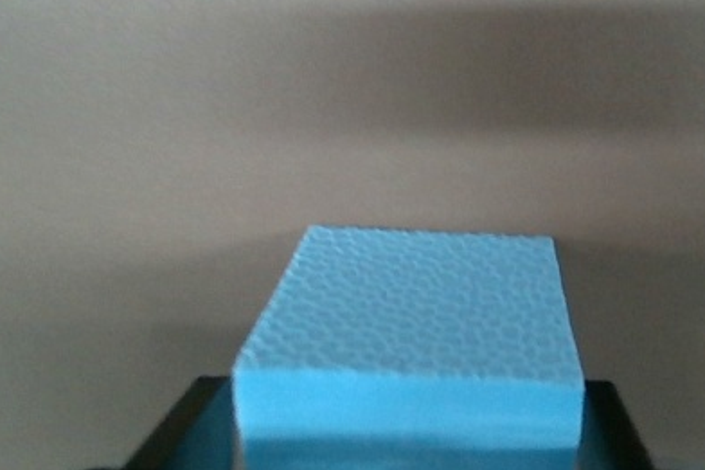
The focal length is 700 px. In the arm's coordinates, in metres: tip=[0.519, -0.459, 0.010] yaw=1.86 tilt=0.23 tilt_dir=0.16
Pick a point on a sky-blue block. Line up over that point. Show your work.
Sky-blue block: pixel (410, 330)
Where the gripper would land: (406, 403)
Gap right in the picture ≈ 0.004 m
Gap up in the picture ≈ 0.037 m
Picture right, in the arm's axes = (cos(yaw), sin(yaw)) = (cos(1.86), sin(1.86)) = (-0.285, 0.958)
Picture up, in the arm's axes = (-sin(yaw), cos(yaw)) = (-0.958, -0.285)
Move = gap right × picture right + gap up × picture up = 0.004 × (-0.285, 0.958) + 0.037 × (-0.958, -0.285) = (-0.037, -0.007) m
Target = tip + move = (0.519, -0.459) + (-0.037, -0.007) = (0.482, -0.466) m
Length of the move = √((-0.037)² + (-0.007)²) = 0.038 m
Lined up before moving (within 0.02 m)? 0.038 ≥ 0.02, so no
